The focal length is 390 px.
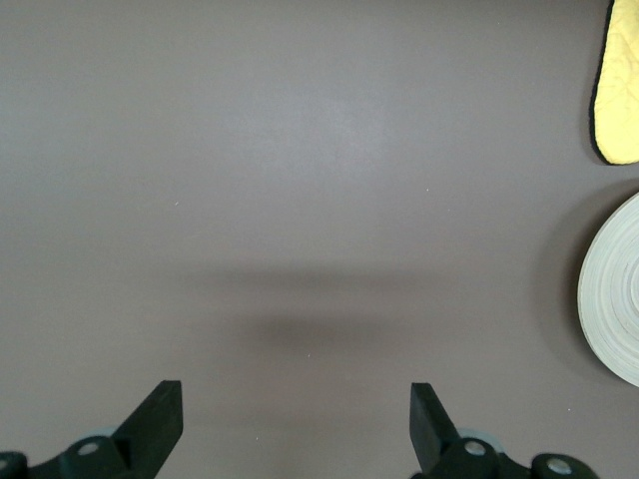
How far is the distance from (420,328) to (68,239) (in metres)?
0.506

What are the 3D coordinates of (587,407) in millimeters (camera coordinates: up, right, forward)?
(-238, 386, 558)

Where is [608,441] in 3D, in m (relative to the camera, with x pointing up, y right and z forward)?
(-0.290, 0.420, 0.564)

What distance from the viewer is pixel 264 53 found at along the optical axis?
499 mm

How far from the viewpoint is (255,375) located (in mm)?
555

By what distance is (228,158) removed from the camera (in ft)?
1.694

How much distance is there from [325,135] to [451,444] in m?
0.450

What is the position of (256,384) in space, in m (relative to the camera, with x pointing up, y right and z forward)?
(-0.203, -0.096, 0.557)

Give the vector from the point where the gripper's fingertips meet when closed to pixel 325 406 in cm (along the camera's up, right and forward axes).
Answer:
(-17.4, 1.5, 39.6)

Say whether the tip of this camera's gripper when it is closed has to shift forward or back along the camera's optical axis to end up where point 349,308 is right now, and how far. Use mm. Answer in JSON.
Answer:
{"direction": "forward", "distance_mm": 376}

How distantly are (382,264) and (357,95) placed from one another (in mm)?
228

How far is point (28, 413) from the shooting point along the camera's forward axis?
22.23 inches

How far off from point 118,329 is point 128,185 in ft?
0.676

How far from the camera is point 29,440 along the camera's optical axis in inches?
22.43

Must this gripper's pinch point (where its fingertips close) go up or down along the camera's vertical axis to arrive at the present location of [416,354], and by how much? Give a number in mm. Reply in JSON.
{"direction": "down", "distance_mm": 95}

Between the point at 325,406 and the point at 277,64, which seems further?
the point at 325,406

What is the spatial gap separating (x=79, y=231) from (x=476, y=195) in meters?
0.546

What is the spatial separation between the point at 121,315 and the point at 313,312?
0.272 m

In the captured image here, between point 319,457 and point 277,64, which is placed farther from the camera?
point 319,457

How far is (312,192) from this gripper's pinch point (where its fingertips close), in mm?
380

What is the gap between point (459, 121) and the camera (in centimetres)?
50.8

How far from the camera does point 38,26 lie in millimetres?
497

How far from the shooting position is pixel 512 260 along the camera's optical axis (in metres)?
0.530

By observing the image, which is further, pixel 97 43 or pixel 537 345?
pixel 537 345

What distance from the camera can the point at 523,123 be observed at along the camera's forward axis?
19.99 inches
